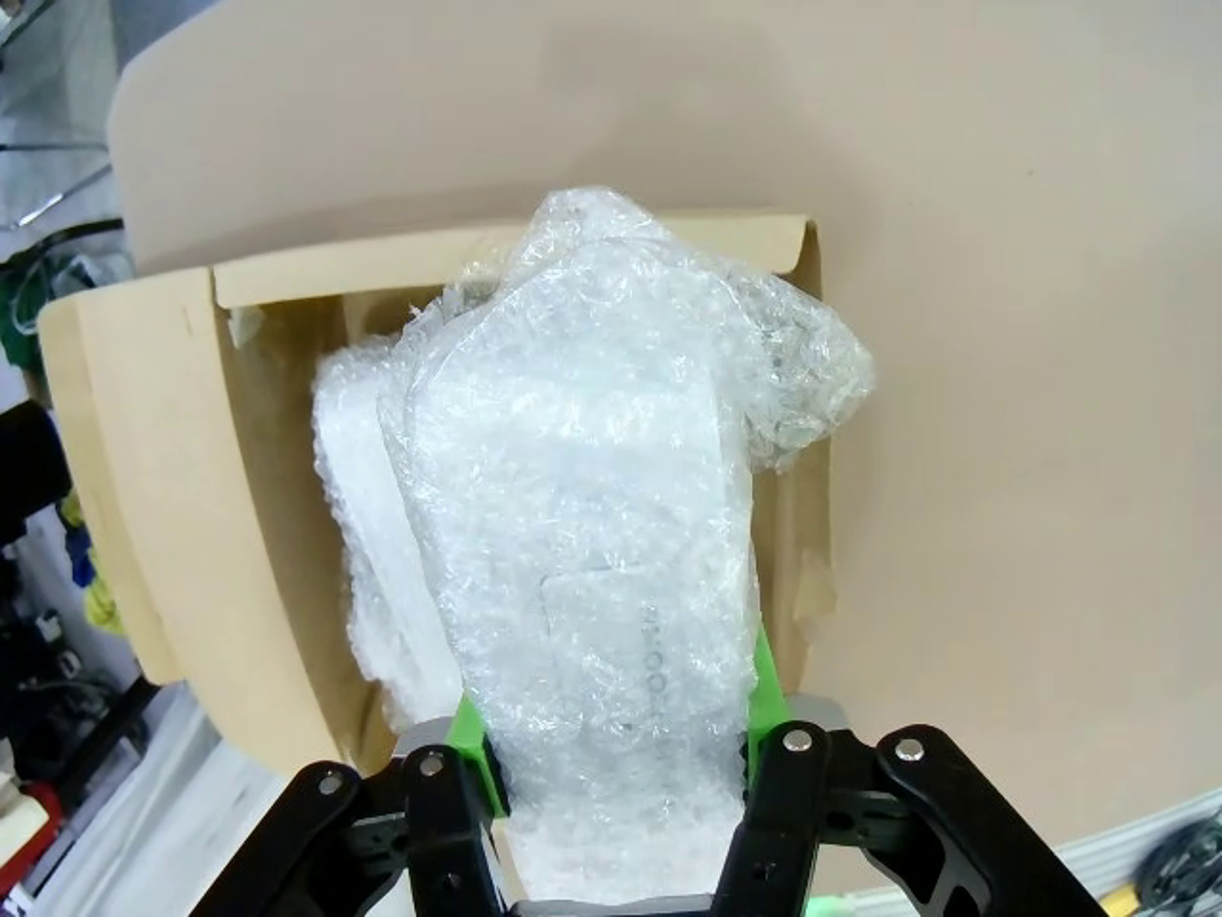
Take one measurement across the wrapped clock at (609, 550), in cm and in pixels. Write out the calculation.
Actual size ≈ 5.9 cm
Endpoints: (401, 487), (757, 596)
Apparent size = sqrt((757 - 401)^2 + (596 - 487)^2) = 372 px
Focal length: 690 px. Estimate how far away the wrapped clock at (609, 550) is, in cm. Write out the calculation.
Distance from the camera = focal length * actual size / apparent size = 690 * 5.9 / 372 = 10.9 cm
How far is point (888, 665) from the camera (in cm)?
32.0
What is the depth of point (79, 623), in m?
1.667
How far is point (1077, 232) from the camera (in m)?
0.230
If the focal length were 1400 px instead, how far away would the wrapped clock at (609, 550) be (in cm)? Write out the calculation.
Distance from the camera = focal length * actual size / apparent size = 1400 * 5.9 / 372 = 22.2 cm
